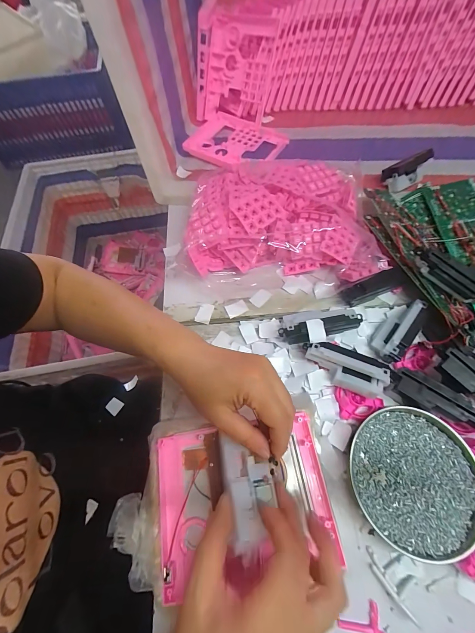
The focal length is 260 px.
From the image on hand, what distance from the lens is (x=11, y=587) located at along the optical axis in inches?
6.71

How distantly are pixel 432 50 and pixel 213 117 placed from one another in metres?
0.421

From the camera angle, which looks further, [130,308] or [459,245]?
[459,245]

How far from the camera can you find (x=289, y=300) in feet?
1.261

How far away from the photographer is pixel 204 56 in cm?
48.4

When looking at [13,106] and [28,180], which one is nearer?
[28,180]

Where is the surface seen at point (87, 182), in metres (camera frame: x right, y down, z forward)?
(-0.595, -0.532, 1.038)

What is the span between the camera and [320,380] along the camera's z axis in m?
0.330

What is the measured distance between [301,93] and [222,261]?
46.0 centimetres

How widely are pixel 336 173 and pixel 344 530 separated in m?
0.461

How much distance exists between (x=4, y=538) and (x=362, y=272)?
428 millimetres

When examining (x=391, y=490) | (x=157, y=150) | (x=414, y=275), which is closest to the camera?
(x=391, y=490)

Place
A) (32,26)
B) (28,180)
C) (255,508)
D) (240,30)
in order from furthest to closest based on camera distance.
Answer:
(32,26) → (28,180) → (240,30) → (255,508)

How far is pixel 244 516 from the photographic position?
0.210 m

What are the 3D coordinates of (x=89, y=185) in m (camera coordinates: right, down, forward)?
(-0.594, -0.525, 1.048)

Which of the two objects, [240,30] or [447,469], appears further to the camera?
[240,30]

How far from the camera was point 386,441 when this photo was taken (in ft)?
0.999

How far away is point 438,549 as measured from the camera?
0.251 metres

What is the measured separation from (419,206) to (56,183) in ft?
3.855

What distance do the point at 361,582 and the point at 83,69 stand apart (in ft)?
7.070

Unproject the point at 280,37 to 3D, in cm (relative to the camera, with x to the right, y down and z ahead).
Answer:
(8.0, -51.9, 48.7)

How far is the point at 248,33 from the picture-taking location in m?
0.490

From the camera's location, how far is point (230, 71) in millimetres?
538
